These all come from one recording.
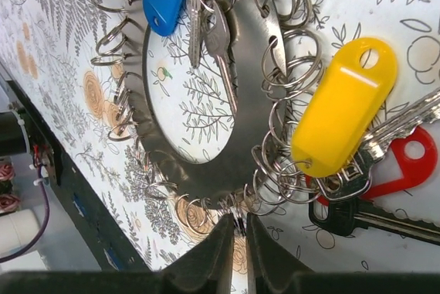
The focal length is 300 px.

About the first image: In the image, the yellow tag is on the right.
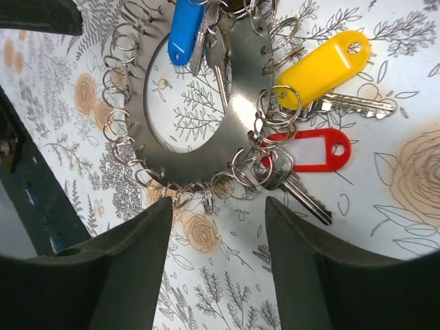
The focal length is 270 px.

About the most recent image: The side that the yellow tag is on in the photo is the right.
